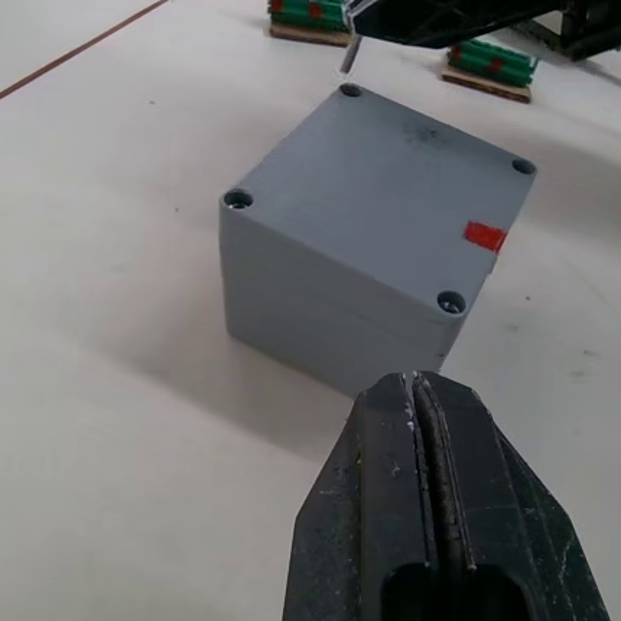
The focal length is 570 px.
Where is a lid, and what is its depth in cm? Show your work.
Pixel: (384, 174)
Endpoints: (283, 142), (501, 243)
Size in pixels = sqrt((501 - 283)**2 + (243 - 142)**2) = 240 px
True size ~ 6.9 cm
Depth = focal length * true size / size in pixels = 570 * 6.9 / 240 = 16.4 cm
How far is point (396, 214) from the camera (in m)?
0.157
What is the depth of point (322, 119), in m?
0.176
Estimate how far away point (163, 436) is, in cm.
16.5
